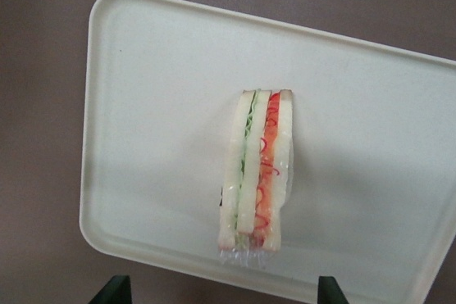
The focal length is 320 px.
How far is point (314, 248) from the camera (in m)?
0.337
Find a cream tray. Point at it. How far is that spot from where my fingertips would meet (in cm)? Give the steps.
Where the fingertips would meet: at (227, 280), depth ≈ 16.3 cm
Cream tray: at (151, 101), depth ≈ 30.8 cm
Forward = object depth - fingertip depth = 30.8 - 16.3 = 14.5 cm
Right of the fingertips ≈ -8.4 cm
Down from the fingertips ≈ -12.8 cm
Total distance = √(forward² + right² + down²) = √(14.5² + (-8.4)² + (-12.8)²) = 21.1 cm
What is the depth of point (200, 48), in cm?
29.0
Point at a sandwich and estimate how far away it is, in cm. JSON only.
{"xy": [257, 174], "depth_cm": 23.8}
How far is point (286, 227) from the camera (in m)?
0.333
